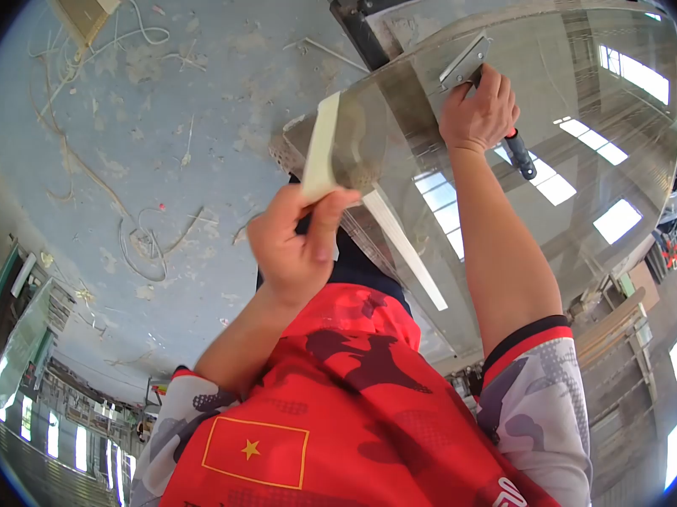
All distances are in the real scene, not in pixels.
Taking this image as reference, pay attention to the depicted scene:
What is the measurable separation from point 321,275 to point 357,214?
0.209 m

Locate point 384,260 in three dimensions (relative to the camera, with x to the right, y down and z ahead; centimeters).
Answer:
(9.1, 1.5, 50.5)

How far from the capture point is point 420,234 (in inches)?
62.97

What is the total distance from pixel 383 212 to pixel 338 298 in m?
0.170

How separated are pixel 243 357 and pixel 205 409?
3.36 inches

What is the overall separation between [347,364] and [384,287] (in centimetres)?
31.4

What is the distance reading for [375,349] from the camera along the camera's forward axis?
0.288 meters

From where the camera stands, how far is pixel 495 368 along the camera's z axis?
16.8 cm

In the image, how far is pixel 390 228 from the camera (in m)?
0.441

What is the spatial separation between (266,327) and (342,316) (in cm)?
20.9

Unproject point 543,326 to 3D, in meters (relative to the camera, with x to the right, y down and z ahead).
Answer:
(0.180, 0.066, 0.170)

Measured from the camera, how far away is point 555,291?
180 mm

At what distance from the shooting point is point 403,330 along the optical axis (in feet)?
1.600

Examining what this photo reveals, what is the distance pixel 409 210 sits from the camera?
4.750 feet

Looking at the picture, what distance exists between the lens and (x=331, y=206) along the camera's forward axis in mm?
196

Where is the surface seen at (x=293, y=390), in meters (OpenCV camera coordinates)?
(-0.041, 0.122, 0.207)

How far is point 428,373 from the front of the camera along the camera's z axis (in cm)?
24.7
